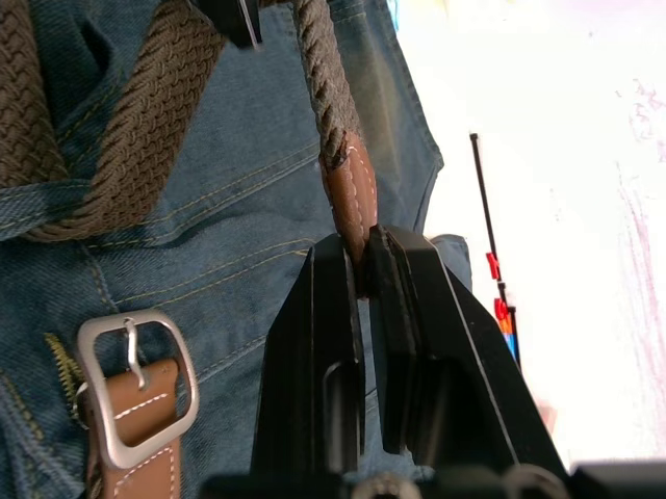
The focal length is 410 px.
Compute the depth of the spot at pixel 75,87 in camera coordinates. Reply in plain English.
Relative to the camera, the spot at pixel 75,87 sits at a depth of 14.1 cm.

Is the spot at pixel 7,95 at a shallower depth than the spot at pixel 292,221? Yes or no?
yes

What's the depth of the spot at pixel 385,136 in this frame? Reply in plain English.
Seen from the camera, the spot at pixel 385,136 lies at a depth of 35.1 cm.

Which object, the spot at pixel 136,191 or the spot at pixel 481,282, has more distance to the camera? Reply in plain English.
Measured from the camera, the farther of the spot at pixel 136,191 and the spot at pixel 481,282 is the spot at pixel 481,282.

